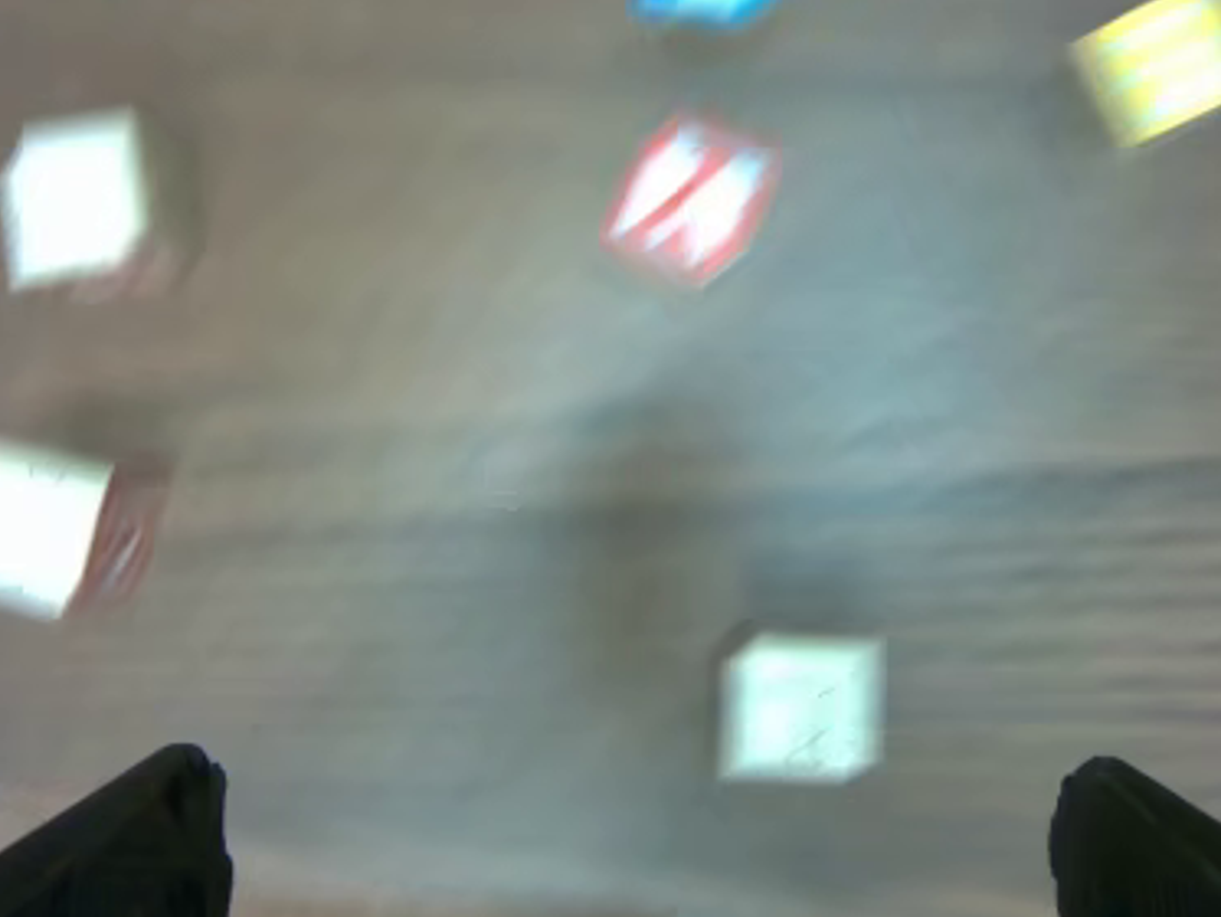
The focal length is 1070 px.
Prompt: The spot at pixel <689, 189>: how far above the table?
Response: 30 mm.

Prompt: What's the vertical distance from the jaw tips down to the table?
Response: 181 mm.

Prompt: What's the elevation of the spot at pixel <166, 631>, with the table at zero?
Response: 0 mm.

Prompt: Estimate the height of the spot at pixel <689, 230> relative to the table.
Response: 30 mm.

